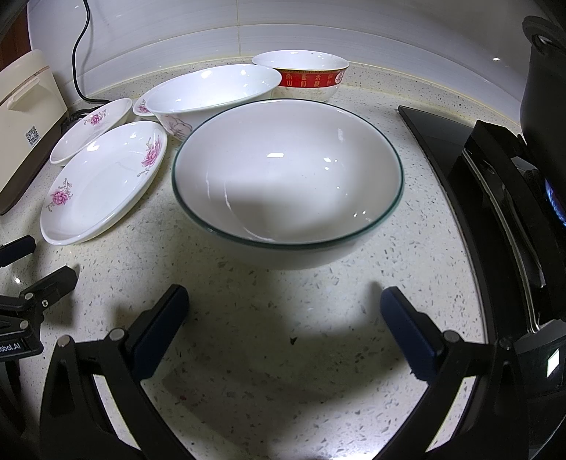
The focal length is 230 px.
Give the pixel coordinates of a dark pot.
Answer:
(549, 67)

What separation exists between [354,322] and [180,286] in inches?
3.41

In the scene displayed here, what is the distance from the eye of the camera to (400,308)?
83mm

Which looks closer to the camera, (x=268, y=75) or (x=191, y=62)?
(x=268, y=75)

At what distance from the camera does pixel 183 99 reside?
7.00 inches

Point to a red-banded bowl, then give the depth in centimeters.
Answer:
[303,74], 17.7 centimeters

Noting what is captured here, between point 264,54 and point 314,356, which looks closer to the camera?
point 314,356

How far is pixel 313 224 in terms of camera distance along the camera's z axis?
0.434 ft

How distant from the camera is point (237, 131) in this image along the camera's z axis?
0.435 ft

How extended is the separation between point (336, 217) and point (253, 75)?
14.9 cm

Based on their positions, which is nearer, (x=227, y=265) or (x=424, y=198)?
(x=227, y=265)

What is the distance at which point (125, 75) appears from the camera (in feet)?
0.861

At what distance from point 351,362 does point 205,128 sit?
14.8 cm

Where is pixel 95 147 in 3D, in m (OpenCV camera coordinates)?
(-0.212, -0.093, 0.178)

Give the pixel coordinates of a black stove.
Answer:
[501, 199]

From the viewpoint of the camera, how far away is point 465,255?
12.2cm

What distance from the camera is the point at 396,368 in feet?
0.287

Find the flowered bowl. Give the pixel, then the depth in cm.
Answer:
(211,93), 18.7 cm

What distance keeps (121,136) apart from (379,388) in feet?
0.996

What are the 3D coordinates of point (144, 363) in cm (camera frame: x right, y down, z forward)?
(-5.0, 4.9, 6.0)

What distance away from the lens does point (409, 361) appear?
6.9 cm
